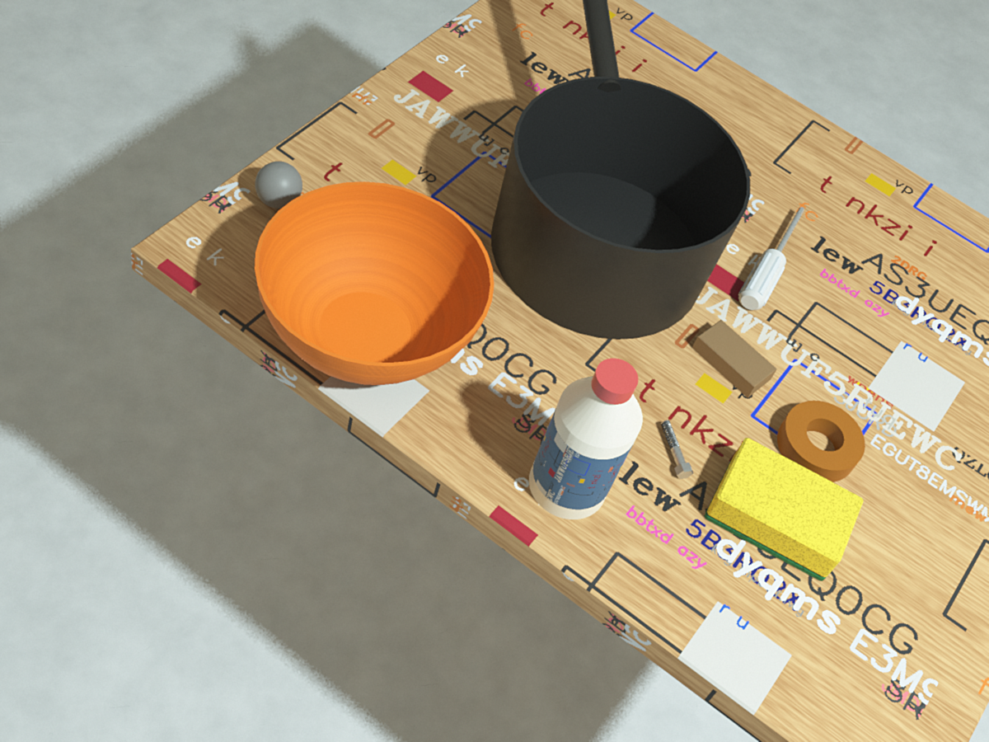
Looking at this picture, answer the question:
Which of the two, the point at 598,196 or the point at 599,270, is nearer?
the point at 599,270

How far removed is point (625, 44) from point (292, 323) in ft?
1.711

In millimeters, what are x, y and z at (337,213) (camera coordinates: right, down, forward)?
(-127, -127, 1044)

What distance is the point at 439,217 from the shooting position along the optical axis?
1041 millimetres

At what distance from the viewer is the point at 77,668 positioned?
145.0cm

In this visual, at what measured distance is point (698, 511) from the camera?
1.003 meters

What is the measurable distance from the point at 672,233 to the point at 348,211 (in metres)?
0.306

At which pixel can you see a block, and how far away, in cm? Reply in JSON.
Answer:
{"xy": [734, 358], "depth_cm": 108.0}

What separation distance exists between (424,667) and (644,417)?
611 mm

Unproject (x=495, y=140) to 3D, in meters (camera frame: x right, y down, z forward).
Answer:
(0.001, -0.215, 1.204)

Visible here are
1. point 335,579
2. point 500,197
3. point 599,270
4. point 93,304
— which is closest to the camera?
point 599,270

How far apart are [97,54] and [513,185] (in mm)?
1220

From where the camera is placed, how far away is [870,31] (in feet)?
8.056

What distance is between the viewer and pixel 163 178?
1.900 metres

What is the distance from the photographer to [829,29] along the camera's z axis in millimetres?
2435

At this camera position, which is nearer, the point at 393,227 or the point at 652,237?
the point at 393,227

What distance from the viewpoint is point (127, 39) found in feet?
6.752

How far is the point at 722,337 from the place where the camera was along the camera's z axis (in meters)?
1.090
